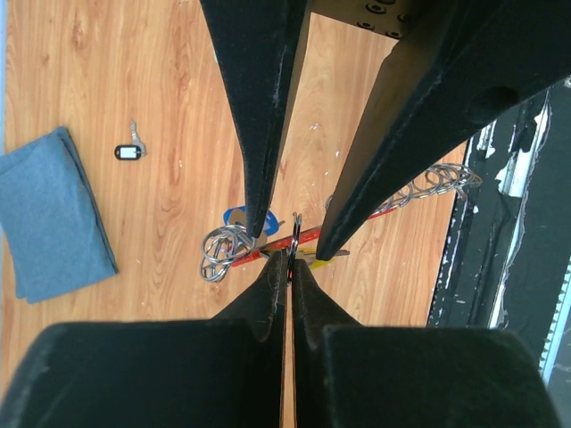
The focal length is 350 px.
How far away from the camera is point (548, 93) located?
344mm

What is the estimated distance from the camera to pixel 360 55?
0.40 metres

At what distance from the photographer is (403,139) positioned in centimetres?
7.6

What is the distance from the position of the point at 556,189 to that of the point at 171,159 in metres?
0.46

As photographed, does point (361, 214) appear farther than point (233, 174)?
No

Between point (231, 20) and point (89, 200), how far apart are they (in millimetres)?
547

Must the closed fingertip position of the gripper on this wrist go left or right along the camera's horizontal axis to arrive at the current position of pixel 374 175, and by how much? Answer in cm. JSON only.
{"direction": "right", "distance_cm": 2.1}

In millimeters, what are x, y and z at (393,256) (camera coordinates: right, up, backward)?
(121, -46, -409)

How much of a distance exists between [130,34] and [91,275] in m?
0.36

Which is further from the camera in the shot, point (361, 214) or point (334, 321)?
point (361, 214)

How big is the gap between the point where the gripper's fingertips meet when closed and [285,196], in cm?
29.5

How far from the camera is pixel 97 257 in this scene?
0.52 m

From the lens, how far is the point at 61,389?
30 mm

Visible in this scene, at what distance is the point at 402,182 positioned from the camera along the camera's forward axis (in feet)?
0.29

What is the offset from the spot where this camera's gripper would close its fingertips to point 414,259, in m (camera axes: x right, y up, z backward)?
(0.143, -0.031, -0.253)

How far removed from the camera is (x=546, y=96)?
345 millimetres

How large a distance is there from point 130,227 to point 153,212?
0.164ft

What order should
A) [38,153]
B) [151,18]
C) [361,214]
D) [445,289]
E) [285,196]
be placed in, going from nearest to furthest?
1. [361,214]
2. [445,289]
3. [285,196]
4. [151,18]
5. [38,153]

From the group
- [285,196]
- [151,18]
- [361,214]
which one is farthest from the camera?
[151,18]

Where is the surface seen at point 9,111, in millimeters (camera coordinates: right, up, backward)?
(-469, 177, -573)

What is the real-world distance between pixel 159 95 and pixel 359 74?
0.28 meters

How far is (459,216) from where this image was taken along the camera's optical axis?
384mm

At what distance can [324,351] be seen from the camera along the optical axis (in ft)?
0.12

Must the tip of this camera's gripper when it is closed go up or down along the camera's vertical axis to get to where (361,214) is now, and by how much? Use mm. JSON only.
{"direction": "up", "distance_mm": 19}

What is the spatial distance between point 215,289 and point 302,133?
244mm

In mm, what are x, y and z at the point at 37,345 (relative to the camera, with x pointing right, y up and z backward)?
(-25, -12, -33)

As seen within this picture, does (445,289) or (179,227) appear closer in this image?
(445,289)
